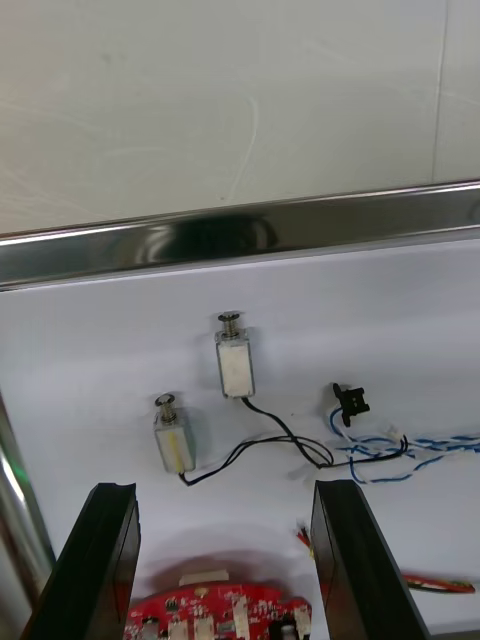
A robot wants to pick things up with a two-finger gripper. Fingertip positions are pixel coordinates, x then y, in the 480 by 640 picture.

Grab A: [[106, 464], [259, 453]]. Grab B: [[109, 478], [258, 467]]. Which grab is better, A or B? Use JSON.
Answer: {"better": "A", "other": "slips"}

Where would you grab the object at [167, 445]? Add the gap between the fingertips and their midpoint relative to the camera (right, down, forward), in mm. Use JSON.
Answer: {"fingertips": [[132, 449], [224, 431]], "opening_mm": 35, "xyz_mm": [-19, 48, 145]}

